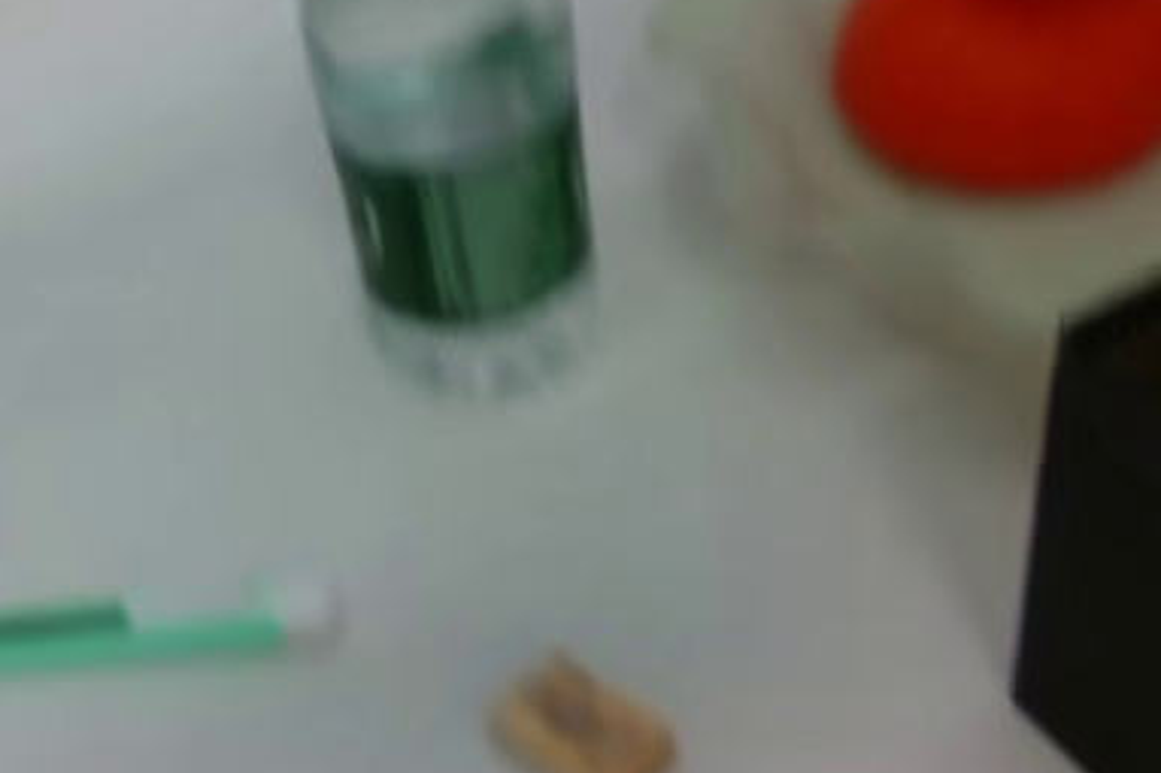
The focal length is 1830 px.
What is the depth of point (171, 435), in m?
0.472
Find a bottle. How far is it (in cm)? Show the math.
Pixel: (450, 113)
Endpoints: (306, 53), (571, 29)
Apparent span = sqrt((571 - 306)^2 + (53 - 29)^2) = 266 px
Physical span ≈ 5.8 cm
Depth = focal length * physical span / apparent span = 1830 * 5.8 / 266 = 39.9 cm
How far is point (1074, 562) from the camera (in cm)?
32.6
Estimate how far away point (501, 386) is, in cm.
45.4
